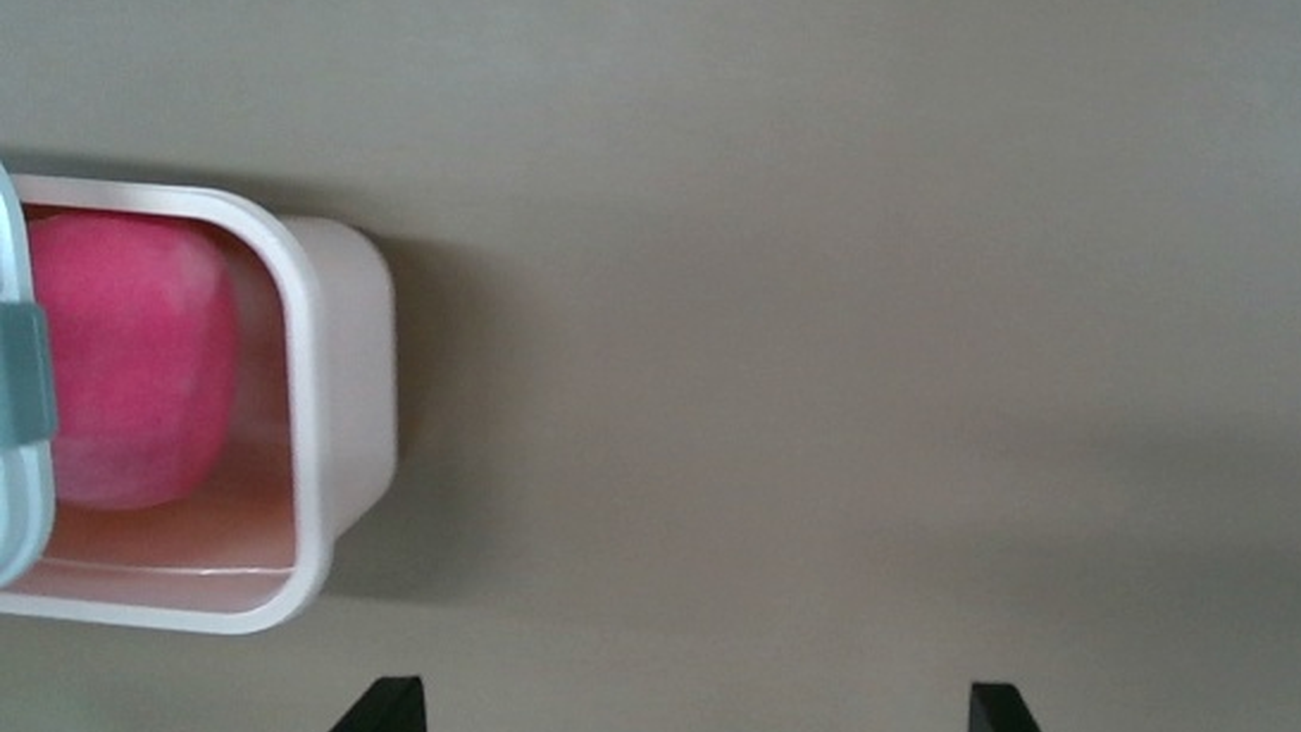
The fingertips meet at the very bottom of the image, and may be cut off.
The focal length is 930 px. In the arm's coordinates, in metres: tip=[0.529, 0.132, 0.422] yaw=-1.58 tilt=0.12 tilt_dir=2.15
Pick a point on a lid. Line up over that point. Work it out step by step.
Lid: pixel (29, 413)
Going straight down, the gripper lands at: (809, 345)
Gap right in the picture ≈ -0.357 m
Gap up in the picture ≈ -0.003 m
Picture right, in the arm's axes = (cos(yaw), sin(yaw)) = (cos(-1.58), sin(-1.58)) = (-0.009, -1.000)
Picture up, in the arm's axes = (-sin(yaw), cos(yaw)) = (1.000, -0.009)
Move = gap right × picture right + gap up × picture up = -0.357 × (-0.009, -1.000) + (-0.003) × (1.000, -0.009) = (0.000, 0.357) m
Goal = tip + move = (0.529, 0.132) + (0.000, 0.357) = (0.529, 0.489) m
Distance to move = √(0.000² + 0.357²) = 0.357 m
Lined up before moving (within 0.02 m)? 0.357 ≥ 0.02, so no
